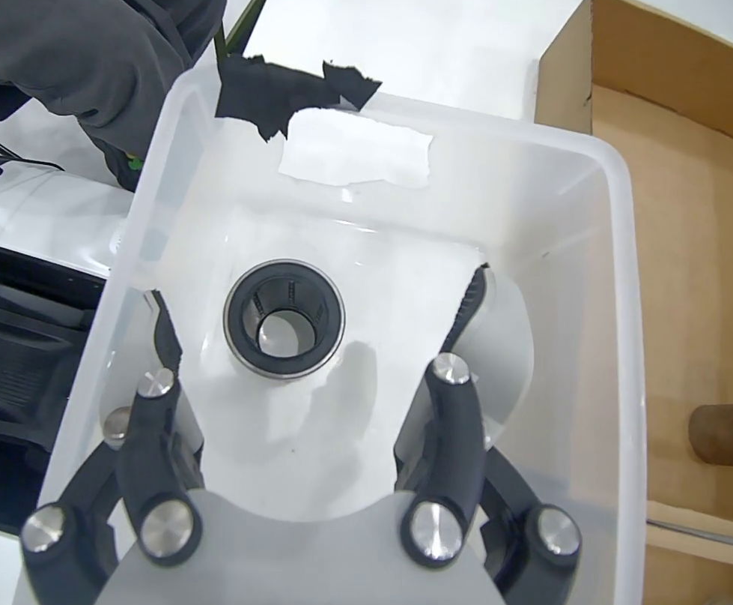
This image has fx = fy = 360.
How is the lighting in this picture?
The scene is brightly lit, with some glare on the white surfaces.
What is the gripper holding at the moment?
Nothing, its fingers are open.
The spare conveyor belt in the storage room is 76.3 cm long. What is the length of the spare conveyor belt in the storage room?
76.3 cm
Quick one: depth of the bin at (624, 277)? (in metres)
roughly 0.149 m
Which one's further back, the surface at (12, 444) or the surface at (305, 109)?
the surface at (12, 444)
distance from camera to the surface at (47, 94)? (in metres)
roughly 0.338 m
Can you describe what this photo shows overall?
A two-fingered gripper with dark linkages is reaching over a translucent white plastic bin. Inside the bin is a hollow ring-shaped part with a black lining and a metallic rim. Cardboard is visible on the right, and someone or something in dark grey fabric is at the upper left.
